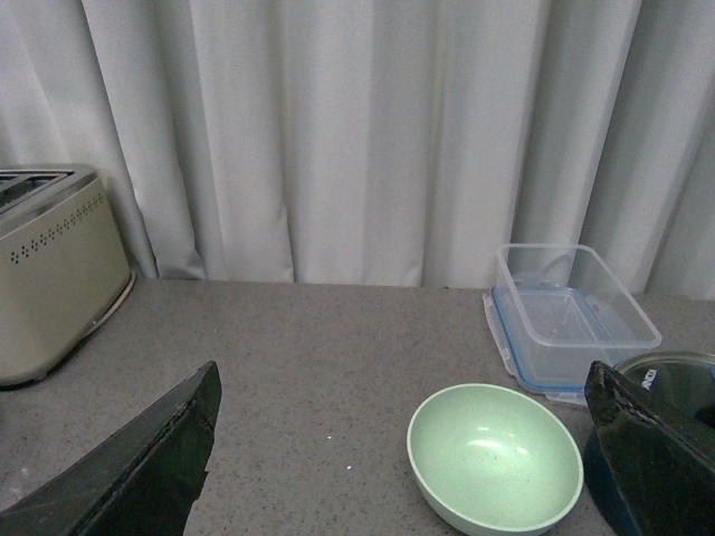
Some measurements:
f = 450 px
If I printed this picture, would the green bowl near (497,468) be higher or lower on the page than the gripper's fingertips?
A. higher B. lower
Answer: B
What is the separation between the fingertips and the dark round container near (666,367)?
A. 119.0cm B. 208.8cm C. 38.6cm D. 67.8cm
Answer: C
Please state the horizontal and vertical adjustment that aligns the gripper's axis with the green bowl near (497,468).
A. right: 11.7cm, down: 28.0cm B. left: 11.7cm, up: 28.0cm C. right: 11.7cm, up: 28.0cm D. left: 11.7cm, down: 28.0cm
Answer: A
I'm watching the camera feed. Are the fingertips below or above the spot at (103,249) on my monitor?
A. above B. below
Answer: B
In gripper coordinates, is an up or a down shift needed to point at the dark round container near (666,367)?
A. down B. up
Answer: A
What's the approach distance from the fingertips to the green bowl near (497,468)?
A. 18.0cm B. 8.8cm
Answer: A
